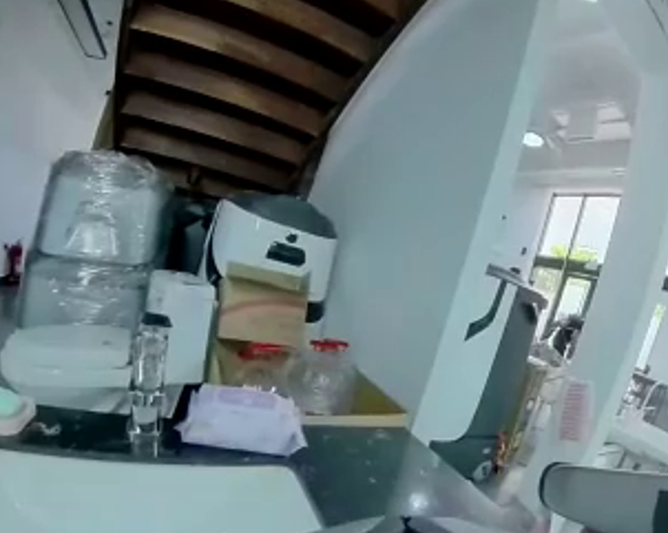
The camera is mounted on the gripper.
tissue pack (x, y) = (242, 419)
